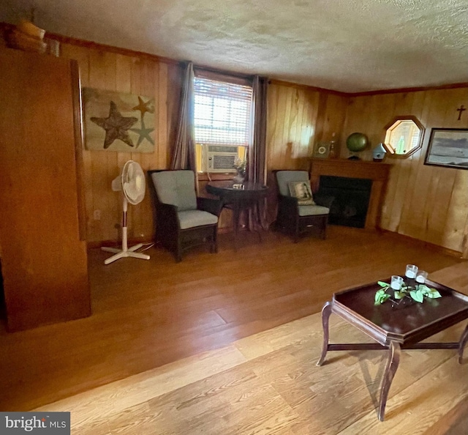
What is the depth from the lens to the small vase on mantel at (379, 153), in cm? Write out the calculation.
Opposite edges: (380, 143), (380, 161)
Physical size across the line of sight ~ 28.6 cm
Size in pixels = 161 - 143 = 18 px
Focal length ~ 310 px
Depth = focal length * physical size / size in pixels = 310 * 28.6 / 18 = 492.6 cm
